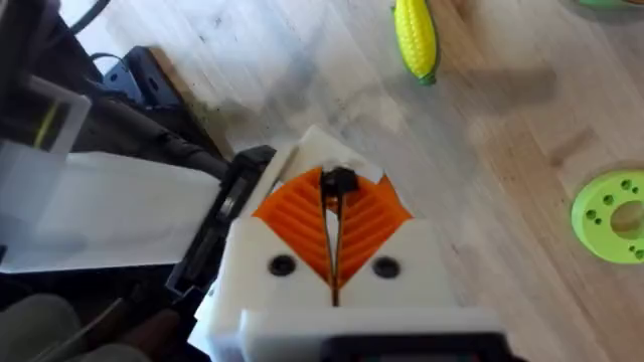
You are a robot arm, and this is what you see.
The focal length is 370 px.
Estimate how far from the lens the spot at [233, 253] is.
a: 0.23 m b: 0.08 m c: 0.13 m d: 0.04 m
-> c: 0.13 m
Say which is more distant from the camera: the spot at [616, 118] or the small dark screw located at [338, 181].
a: the spot at [616, 118] b: the small dark screw located at [338, 181]
-> a: the spot at [616, 118]
Give me the depth of the spot at [240, 180].
a: 0.11 m b: 0.92 m c: 0.45 m d: 0.22 m
-> d: 0.22 m
What is the depth value of the spot at [534, 284]?
a: 0.25 m b: 0.39 m
-> b: 0.39 m
Let me know the depth of the spot at [186, 115].
a: 0.89 m b: 0.42 m c: 0.20 m
-> b: 0.42 m
What distance separates the spot at [314, 144] from the camera?
a: 0.23 m b: 0.45 m
-> a: 0.23 m
How much distance lies between the spot at [233, 253] and the small dark screw located at [338, 181], point to point?
a: 0.14 m b: 0.10 m c: 0.06 m
-> c: 0.06 m
